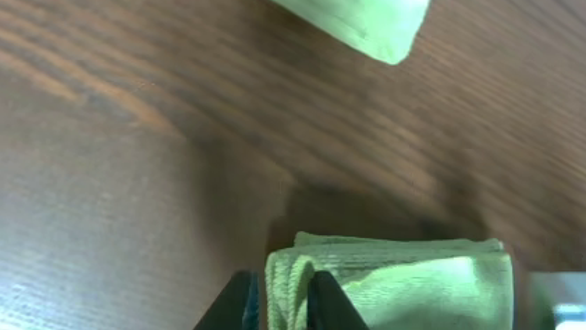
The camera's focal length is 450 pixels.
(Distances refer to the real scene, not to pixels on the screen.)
| pixel (x=583, y=216) distance from pixel (x=564, y=55) | 13.0cm |
| pixel (x=3, y=165) distance from pixel (x=543, y=148) | 36.0cm |
| pixel (x=288, y=137) distance from pixel (x=556, y=309) | 16.2cm |
| pixel (x=3, y=165) camera depth | 22.3cm |
| pixel (x=583, y=216) distance from lens | 35.6cm |
